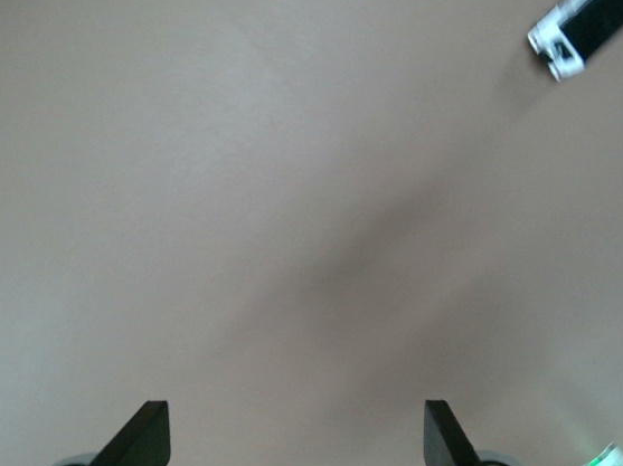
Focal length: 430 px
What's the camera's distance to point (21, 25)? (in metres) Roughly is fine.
0.40 m
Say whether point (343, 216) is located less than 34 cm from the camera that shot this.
no
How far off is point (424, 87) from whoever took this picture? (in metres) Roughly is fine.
0.42 m
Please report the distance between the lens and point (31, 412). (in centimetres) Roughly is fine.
49 cm
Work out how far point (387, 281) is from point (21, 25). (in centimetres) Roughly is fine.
42 cm
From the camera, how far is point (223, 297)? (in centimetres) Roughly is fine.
46 cm
